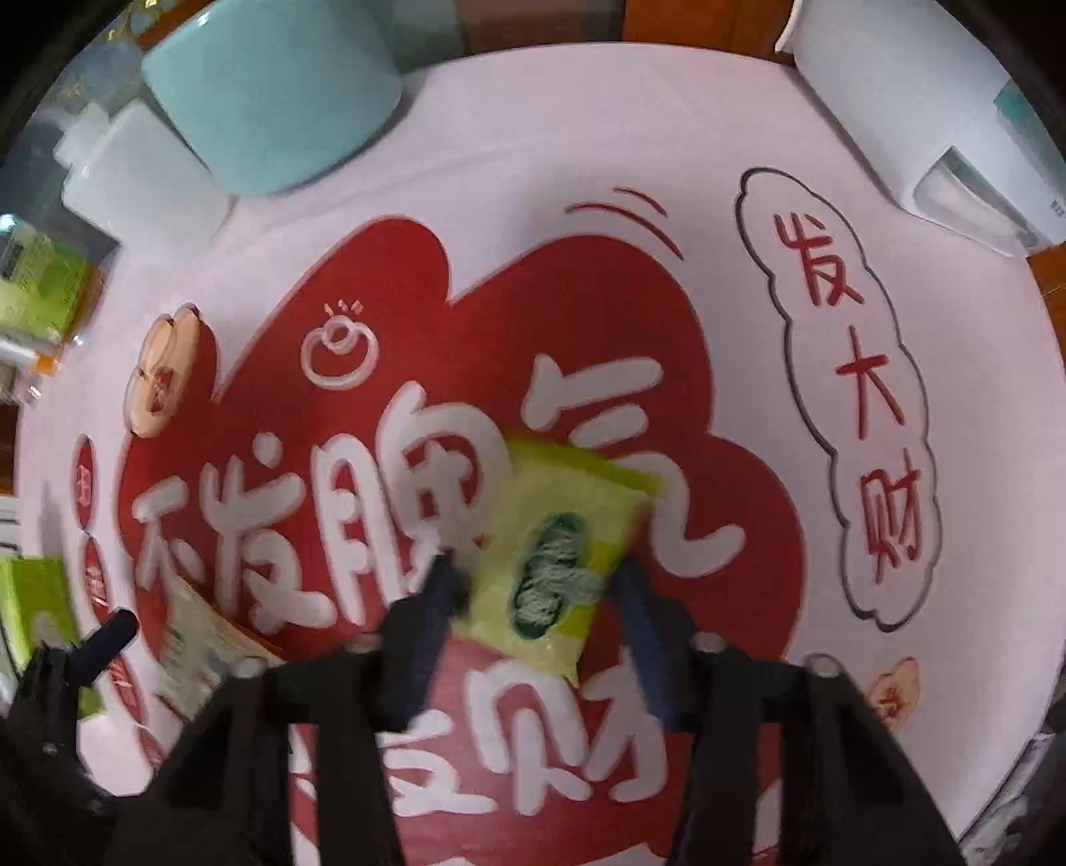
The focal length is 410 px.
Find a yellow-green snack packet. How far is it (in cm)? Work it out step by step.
Location: (567, 512)
Edge pixels: (507, 654), (588, 452)
Apparent size = √((588 - 507)² + (654 - 452)²) = 218 px
Real size ≈ 6.4 cm
Distance = focal length × real size / apparent size = 410 × 6.4 / 218 = 12.0 cm
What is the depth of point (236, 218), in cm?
15.3
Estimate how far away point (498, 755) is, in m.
0.12
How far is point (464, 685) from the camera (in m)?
0.12
